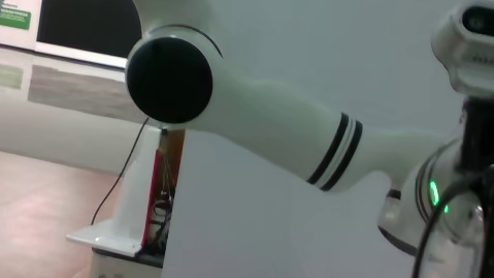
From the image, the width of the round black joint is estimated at 2.1 inches.
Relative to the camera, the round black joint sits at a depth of 15.1 inches.
